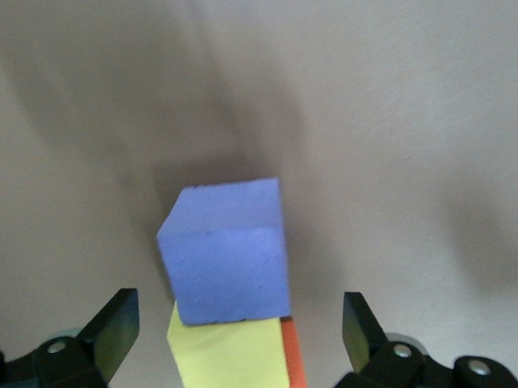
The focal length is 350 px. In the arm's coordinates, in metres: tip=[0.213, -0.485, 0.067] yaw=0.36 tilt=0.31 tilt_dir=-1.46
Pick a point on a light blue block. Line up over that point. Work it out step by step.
Light blue block: at (221, 234)
Going straight down, the gripper lands at: (244, 291)
Offset right in the image ~ -0.009 m
Offset up in the image ~ 0.033 m
Image right, in the arm's axes = (cos(yaw), sin(yaw)) = (cos(0.36), sin(0.36)) = (0.936, 0.352)
Image up, in the arm's axes = (-sin(yaw), cos(yaw)) = (-0.352, 0.936)
Move = offset right * image right + offset up * image up = -0.009 * (0.936, 0.352) + 0.033 * (-0.352, 0.936) = (-0.020, 0.028) m
Target = tip + move = (0.213, -0.485) + (-0.020, 0.028) = (0.193, -0.457) m
Distance to move = sqrt((-0.020)**2 + 0.028**2) = 0.034 m
Lined up already (within 0.02 m)? 0.034 >= 0.02, so no
